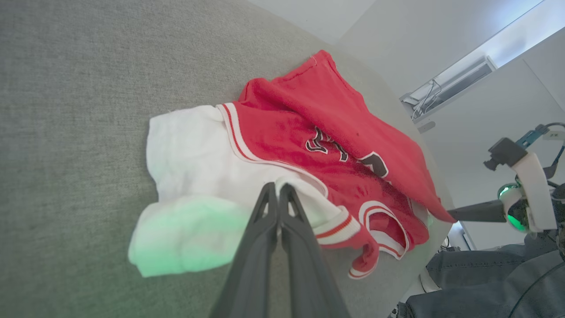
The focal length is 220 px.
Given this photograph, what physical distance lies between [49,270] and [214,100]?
0.456 feet

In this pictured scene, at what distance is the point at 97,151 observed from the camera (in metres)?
0.117

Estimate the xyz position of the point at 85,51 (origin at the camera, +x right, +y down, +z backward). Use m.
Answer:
(-0.129, -0.066, -0.136)

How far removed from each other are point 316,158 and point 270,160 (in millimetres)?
57

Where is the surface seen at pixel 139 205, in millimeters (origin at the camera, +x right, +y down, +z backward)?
(-79, 30, -119)

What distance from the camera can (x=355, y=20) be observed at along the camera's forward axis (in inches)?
27.15

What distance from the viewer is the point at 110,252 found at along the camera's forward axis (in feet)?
0.344

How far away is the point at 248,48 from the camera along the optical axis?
0.787 ft

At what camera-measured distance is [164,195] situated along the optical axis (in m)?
0.120

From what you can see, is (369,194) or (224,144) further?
(369,194)

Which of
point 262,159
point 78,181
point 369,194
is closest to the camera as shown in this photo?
point 78,181

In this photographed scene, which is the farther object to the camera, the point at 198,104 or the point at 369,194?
the point at 369,194

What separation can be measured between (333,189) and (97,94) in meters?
0.192

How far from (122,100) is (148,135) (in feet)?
0.098

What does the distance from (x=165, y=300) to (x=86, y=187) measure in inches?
2.87

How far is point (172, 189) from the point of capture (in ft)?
0.391

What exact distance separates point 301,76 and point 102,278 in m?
0.249

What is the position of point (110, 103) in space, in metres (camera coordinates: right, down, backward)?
(-0.105, -0.030, -0.130)

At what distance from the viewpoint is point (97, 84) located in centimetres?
13.1

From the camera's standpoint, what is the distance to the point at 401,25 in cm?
76.7

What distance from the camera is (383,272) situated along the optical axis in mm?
224

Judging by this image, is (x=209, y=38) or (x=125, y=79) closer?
(x=125, y=79)

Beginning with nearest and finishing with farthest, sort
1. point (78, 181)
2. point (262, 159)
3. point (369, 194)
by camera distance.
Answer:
1. point (78, 181)
2. point (262, 159)
3. point (369, 194)
